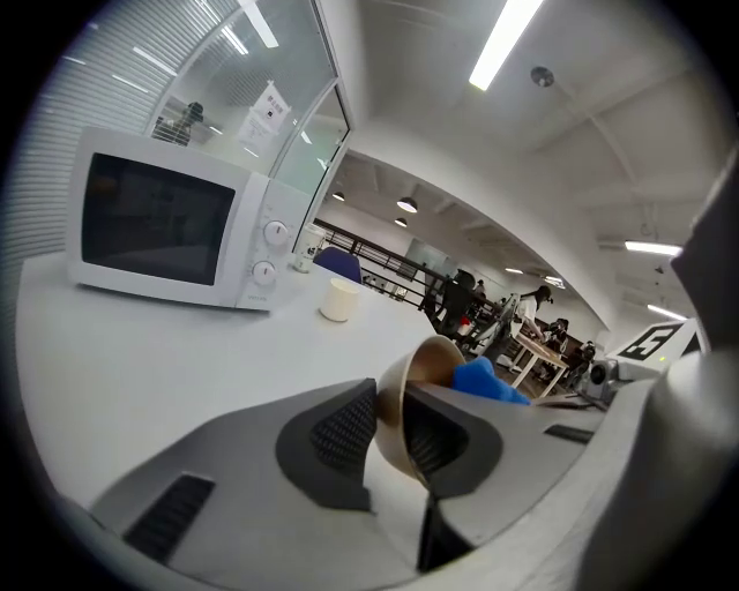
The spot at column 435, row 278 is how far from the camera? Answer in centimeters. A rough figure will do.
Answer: approximately 254 cm
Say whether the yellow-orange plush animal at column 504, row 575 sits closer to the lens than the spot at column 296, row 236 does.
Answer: not in the image
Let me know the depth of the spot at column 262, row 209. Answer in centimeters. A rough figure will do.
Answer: approximately 22 cm
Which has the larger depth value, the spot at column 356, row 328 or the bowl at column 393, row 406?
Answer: the spot at column 356, row 328
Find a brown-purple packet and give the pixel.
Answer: not in the image
